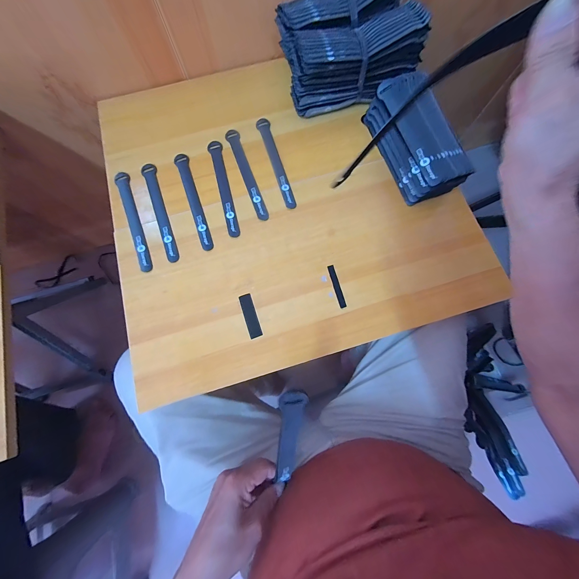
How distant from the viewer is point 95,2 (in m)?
0.407

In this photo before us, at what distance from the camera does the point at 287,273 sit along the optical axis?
407mm

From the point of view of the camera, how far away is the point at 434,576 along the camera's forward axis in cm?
20.4

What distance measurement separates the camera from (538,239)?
0.699ft

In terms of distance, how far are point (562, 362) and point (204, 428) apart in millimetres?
457

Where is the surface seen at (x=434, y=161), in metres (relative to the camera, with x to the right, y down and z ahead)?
(0.219, -0.194, 0.378)

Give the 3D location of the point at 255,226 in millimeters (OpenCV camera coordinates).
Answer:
(-59, -108, 429)

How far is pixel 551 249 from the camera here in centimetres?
21.5

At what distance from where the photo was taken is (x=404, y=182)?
1.392 ft

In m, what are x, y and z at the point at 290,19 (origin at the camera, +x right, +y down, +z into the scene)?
(0.001, -0.444, 0.411)

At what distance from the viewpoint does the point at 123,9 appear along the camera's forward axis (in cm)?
39.9

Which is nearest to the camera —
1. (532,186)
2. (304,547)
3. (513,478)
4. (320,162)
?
(532,186)

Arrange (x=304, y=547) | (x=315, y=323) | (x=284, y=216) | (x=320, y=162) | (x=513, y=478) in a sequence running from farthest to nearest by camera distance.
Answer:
(x=513, y=478), (x=320, y=162), (x=284, y=216), (x=315, y=323), (x=304, y=547)

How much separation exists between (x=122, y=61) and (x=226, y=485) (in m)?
0.716

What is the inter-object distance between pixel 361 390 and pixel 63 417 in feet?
2.726

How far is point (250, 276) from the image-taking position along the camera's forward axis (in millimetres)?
406

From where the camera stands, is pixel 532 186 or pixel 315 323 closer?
pixel 532 186

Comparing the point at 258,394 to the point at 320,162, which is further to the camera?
the point at 258,394

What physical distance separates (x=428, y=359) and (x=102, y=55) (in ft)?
2.623

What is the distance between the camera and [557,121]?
167 mm

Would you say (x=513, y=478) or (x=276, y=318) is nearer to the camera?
(x=276, y=318)

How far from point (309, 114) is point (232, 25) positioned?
22.0 cm

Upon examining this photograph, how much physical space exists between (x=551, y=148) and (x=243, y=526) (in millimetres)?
433
